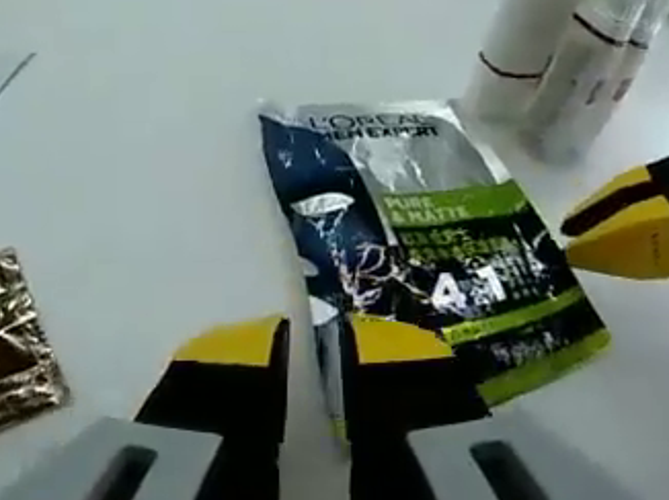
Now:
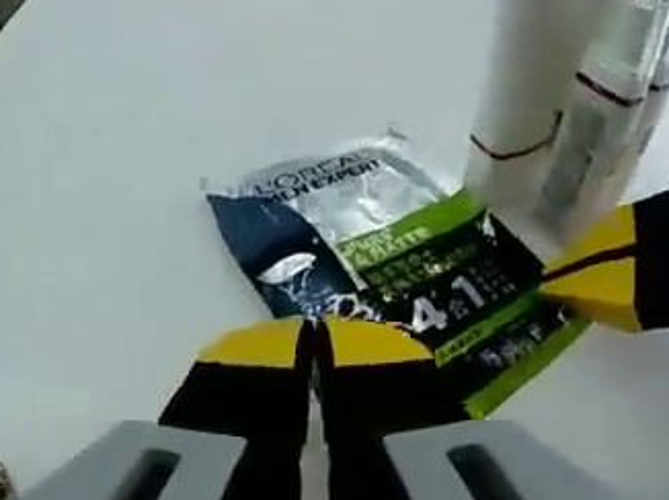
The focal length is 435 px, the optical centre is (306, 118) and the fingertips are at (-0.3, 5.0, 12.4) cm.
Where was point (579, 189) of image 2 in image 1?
[560, 109]
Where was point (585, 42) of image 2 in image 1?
out of view
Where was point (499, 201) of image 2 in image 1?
[493, 115]
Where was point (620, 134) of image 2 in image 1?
[602, 68]
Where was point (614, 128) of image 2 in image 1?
[597, 61]
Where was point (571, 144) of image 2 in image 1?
[558, 75]
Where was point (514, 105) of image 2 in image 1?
[518, 34]
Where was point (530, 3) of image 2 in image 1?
out of view
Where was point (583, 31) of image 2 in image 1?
out of view
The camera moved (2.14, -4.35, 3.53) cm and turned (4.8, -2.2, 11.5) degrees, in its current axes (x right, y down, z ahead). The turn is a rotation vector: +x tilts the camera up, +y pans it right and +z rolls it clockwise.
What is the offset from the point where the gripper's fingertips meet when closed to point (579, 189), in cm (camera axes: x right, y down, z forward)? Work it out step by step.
In image 1: (560, 109)
Lens distortion: too large to triangulate
Estimated depth ≈ 15.4 cm
Right of the camera ≈ 11.4 cm
Down from the camera ≈ 3.0 cm
From the fingertips = (right, down, depth) − fingertips = (11.4, 3.0, 15.4) − (-0.3, 5.0, 12.4) = (11.7, -2.0, 3.0) cm
Between the fingers? no
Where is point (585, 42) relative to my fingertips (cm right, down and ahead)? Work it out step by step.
In image 1: out of view, so can't triangulate
Estimated depth ≈ 14.3 cm
Right of the camera ≈ 10.9 cm
Down from the camera ≈ -3.0 cm
From the fingertips = (right, down, depth) − fingertips = (10.9, -3.0, 14.3) − (-0.3, 5.0, 12.4) = (11.2, -8.0, 1.9) cm
Between the fingers? no
